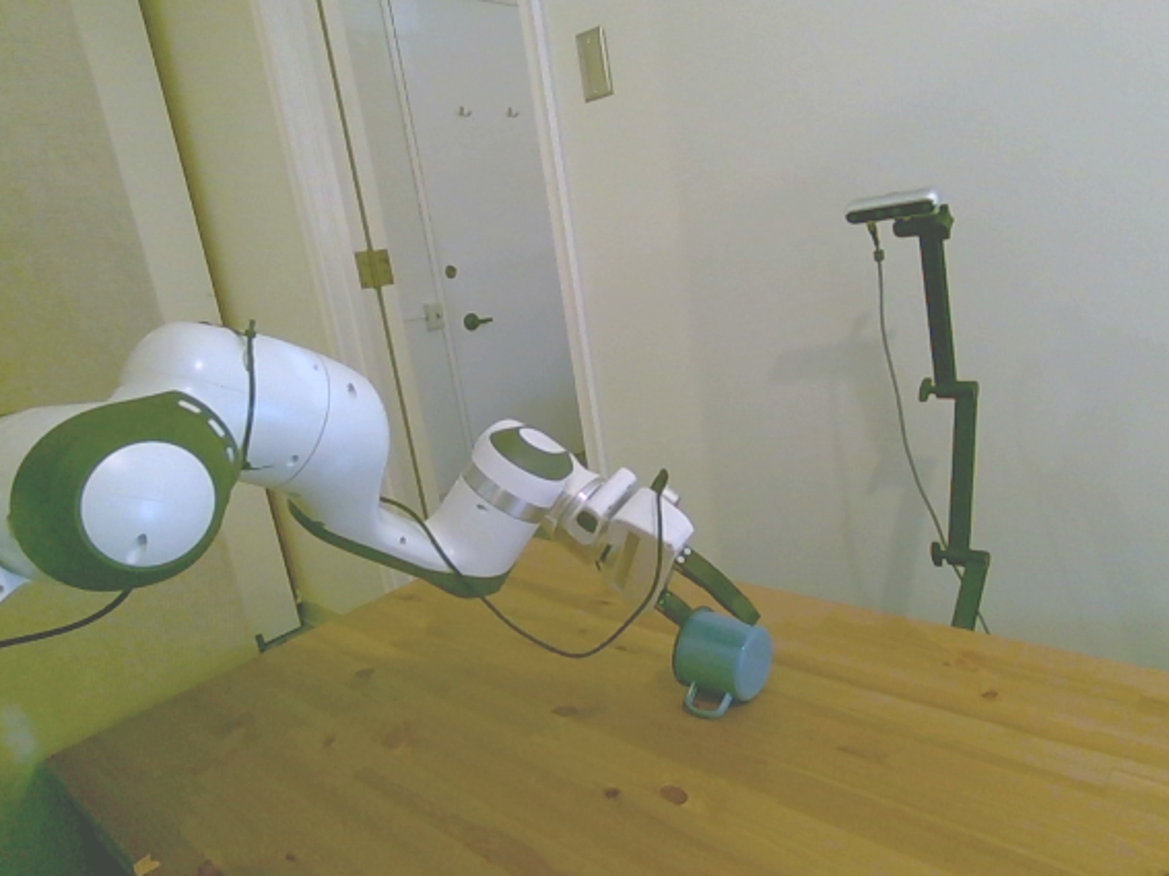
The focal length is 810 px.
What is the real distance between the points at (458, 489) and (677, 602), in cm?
27.3
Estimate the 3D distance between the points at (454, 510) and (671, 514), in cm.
21.1
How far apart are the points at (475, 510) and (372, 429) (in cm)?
17.9
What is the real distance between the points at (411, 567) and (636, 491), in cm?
22.8
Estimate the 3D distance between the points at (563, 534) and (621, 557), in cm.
6.8
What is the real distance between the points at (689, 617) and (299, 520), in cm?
42.1
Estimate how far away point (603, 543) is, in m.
0.86
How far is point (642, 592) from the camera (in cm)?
89.5
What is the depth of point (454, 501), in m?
0.80
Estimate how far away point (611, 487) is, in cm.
81.5
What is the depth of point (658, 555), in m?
0.81
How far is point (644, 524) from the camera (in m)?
0.79
